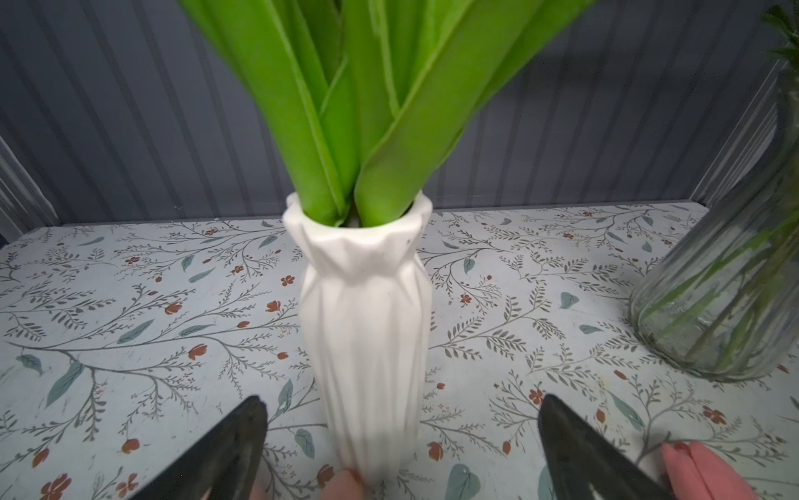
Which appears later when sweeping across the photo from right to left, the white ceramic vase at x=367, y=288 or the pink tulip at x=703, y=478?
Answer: the white ceramic vase
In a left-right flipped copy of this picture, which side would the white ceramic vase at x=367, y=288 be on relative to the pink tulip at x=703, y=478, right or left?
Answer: right
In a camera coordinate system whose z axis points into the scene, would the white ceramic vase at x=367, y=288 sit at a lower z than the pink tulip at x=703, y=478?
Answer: yes
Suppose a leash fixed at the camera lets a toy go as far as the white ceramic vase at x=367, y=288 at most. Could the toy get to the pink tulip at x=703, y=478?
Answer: no
